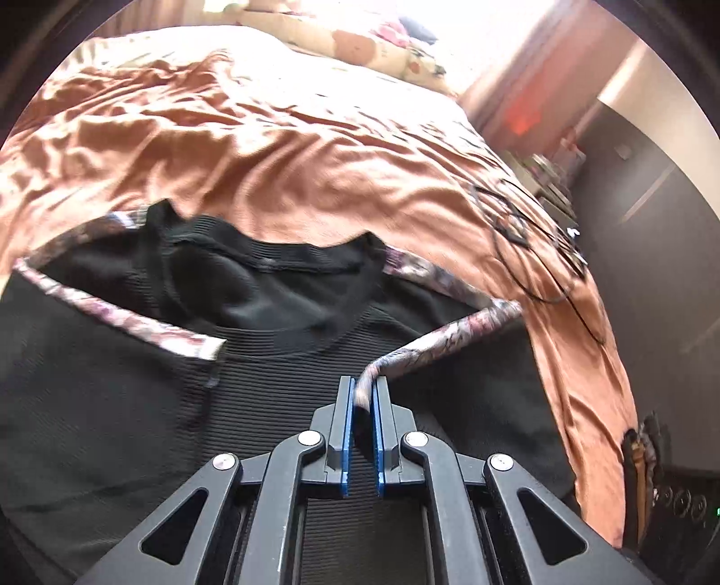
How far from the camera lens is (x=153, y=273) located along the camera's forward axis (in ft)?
0.477

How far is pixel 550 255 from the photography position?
1.137ft

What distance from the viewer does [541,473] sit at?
0.172 meters

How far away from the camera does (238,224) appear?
0.626 ft

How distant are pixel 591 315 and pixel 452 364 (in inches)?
13.56

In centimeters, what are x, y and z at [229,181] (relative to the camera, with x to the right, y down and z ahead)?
(-11.3, -11.2, 19.6)

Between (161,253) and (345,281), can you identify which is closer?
(161,253)

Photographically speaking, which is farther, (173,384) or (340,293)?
(340,293)

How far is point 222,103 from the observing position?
260 mm

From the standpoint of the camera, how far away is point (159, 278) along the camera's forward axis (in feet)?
0.480

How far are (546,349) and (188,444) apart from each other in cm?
35.3

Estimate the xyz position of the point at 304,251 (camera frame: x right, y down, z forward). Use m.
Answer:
(-0.044, -0.047, 0.207)

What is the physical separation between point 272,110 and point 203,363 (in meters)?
0.354

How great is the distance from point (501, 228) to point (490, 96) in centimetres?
105.4

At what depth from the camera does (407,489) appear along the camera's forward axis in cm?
6.4

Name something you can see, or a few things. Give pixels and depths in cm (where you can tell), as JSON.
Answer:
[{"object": "floral trim strip", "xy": [445, 338]}, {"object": "orange bedspread", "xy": [279, 144], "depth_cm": 21.8}]

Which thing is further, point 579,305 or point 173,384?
point 579,305

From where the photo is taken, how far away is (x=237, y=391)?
0.474 ft
